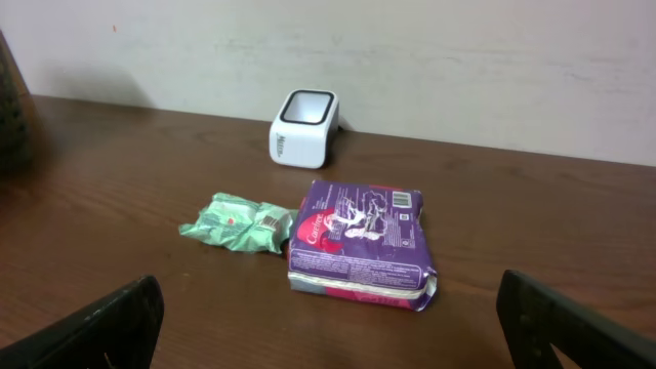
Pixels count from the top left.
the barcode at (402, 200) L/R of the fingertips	right
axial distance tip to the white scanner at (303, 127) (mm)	395
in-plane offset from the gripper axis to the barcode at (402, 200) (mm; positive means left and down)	(-76, 83)
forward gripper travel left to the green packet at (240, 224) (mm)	218
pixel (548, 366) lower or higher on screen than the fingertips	lower
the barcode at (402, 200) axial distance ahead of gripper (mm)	224
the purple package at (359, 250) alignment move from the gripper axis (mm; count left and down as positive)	(-27, 93)
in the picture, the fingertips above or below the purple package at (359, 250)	below
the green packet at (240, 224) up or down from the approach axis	down
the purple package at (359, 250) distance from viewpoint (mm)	274
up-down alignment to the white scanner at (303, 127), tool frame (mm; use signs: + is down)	55
